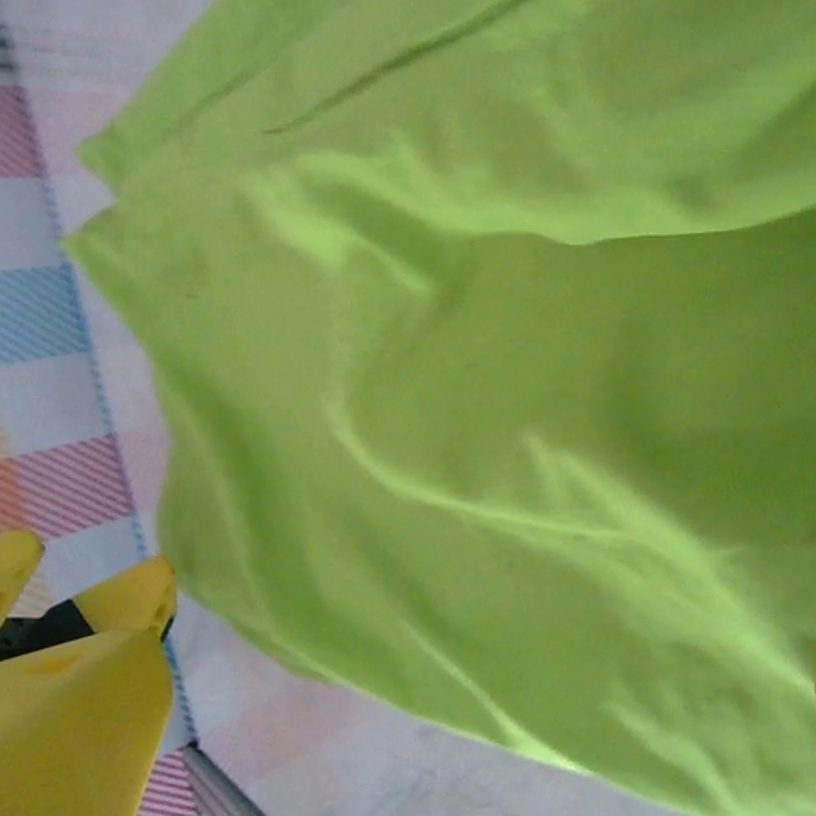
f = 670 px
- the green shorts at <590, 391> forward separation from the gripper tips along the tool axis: 6.8 cm.
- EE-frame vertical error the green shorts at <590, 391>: Up by 1.0 cm.
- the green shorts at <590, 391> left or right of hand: Right.
